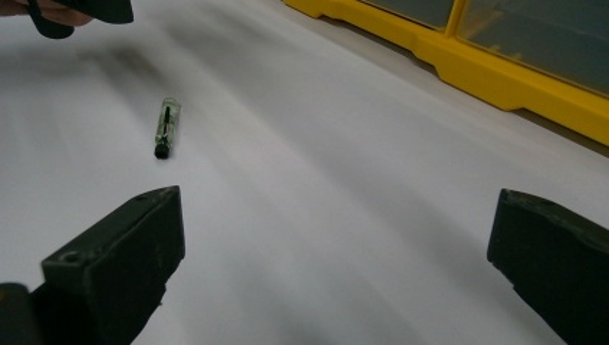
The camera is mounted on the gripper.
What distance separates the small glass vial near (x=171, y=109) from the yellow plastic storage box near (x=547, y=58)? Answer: 0.236 meters.
